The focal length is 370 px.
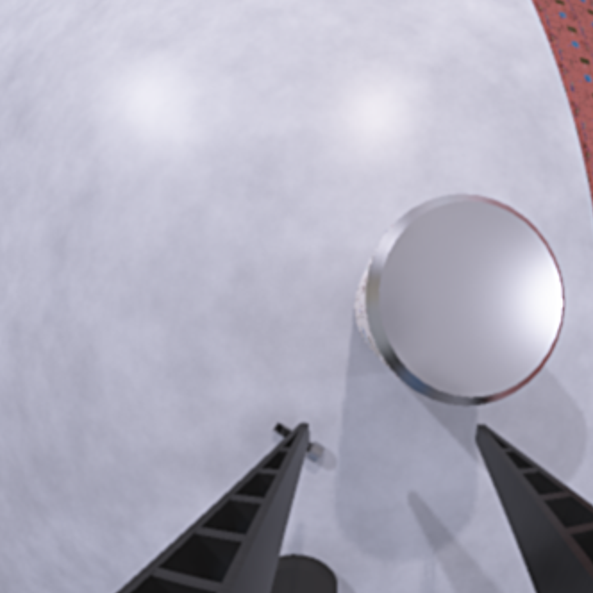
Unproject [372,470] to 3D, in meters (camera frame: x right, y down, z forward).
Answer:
(0.045, 0.112, 0.214)

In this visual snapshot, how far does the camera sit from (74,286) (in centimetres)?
24.9

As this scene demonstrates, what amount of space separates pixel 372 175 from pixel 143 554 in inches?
13.07

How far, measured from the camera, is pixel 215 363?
9.08 inches

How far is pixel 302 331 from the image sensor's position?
0.225 meters

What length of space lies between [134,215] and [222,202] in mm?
68

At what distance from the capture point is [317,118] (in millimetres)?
233

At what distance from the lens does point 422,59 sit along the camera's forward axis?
0.746 feet

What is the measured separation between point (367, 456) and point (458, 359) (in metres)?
0.135

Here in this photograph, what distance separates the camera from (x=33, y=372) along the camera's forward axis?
251 mm

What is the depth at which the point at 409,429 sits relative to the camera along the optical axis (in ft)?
0.698

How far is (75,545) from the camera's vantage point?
0.240m

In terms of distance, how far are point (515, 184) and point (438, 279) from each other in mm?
163

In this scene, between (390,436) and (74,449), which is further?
(74,449)

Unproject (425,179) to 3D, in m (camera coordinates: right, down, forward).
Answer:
(0.081, -0.078, 0.221)
